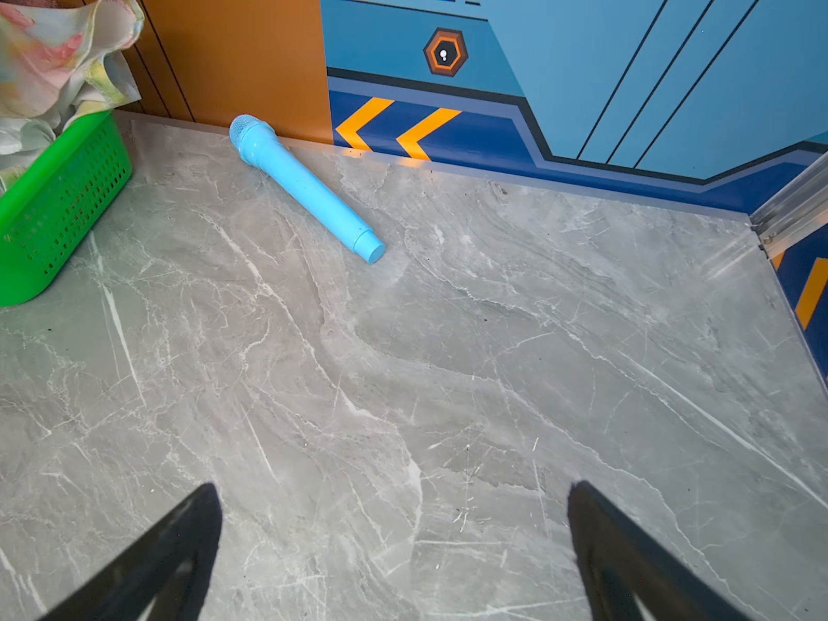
Q1. If you had to point to where the cloth @ (x=40, y=66) isn't, would you point right or left of centre?
(A) left
(B) right
A1. B

Q2. Moving the cloth @ (x=40, y=66) away from the photo's centre by pulling: which side is the puller on, right or left?
(A) left
(B) right
A2. A

